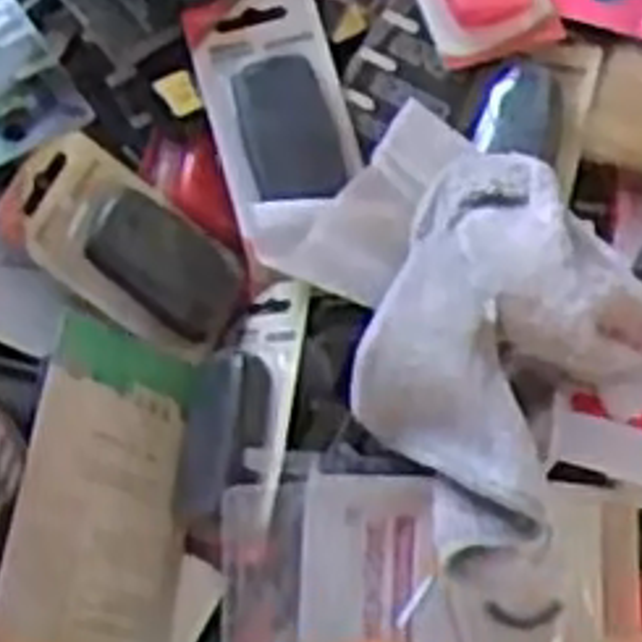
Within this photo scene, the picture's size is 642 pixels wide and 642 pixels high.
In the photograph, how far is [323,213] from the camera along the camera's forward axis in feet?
2.018

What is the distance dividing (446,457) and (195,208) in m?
0.166

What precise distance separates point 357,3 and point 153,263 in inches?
6.18

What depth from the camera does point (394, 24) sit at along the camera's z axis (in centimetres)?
66.8

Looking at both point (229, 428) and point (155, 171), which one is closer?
point (229, 428)

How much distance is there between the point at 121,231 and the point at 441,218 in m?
0.132

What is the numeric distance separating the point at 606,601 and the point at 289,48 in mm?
258

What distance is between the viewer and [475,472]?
21.70 inches

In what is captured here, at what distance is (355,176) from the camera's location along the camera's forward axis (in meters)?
0.623

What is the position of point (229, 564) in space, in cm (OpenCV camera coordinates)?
(-3.5, 9.3, 60.9)

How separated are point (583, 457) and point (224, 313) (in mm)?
160

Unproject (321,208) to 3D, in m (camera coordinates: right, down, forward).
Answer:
(0.000, -0.044, 0.618)

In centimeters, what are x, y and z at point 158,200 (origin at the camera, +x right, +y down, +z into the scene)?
(-6.5, -4.9, 63.4)

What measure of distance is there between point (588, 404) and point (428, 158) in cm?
11.8

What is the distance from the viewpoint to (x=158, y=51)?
656mm

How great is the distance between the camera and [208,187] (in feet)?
2.140

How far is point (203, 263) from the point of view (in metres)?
0.645

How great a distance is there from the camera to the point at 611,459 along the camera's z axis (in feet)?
1.946

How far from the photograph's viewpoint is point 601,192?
0.682 metres
